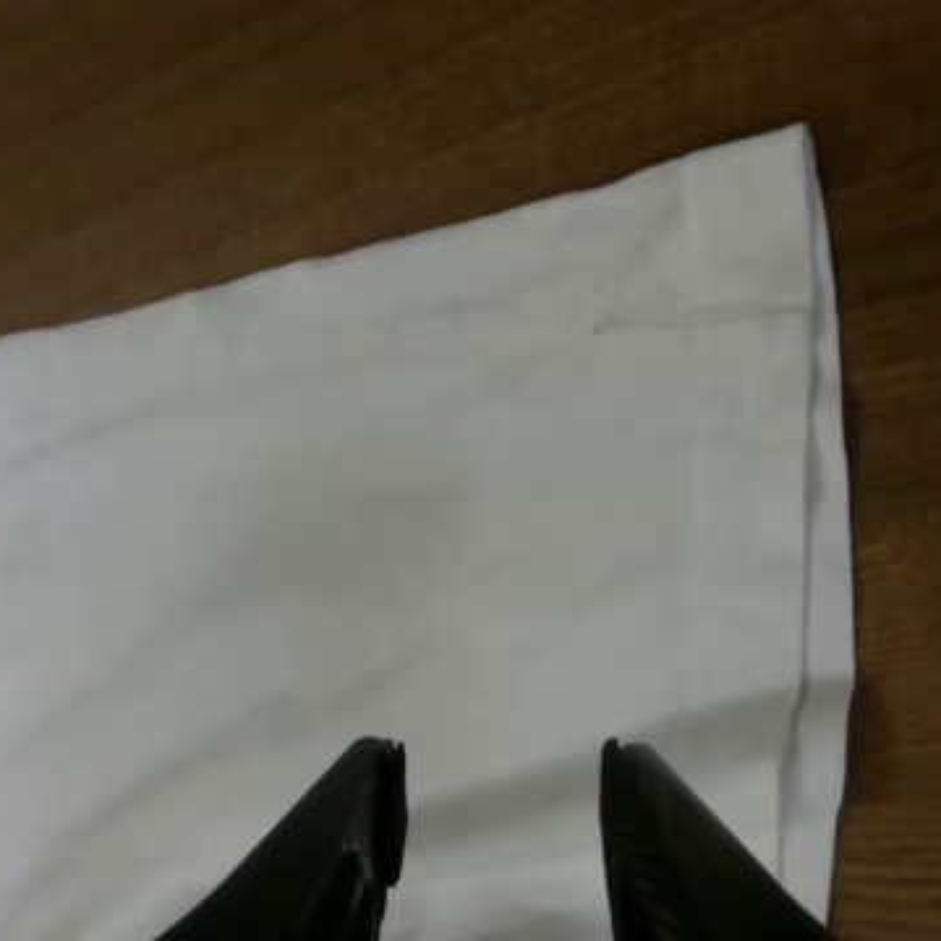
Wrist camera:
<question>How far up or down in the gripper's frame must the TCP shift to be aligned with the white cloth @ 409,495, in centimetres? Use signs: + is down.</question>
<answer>2.6</answer>
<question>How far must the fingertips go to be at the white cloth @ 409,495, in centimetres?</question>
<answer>13.0</answer>
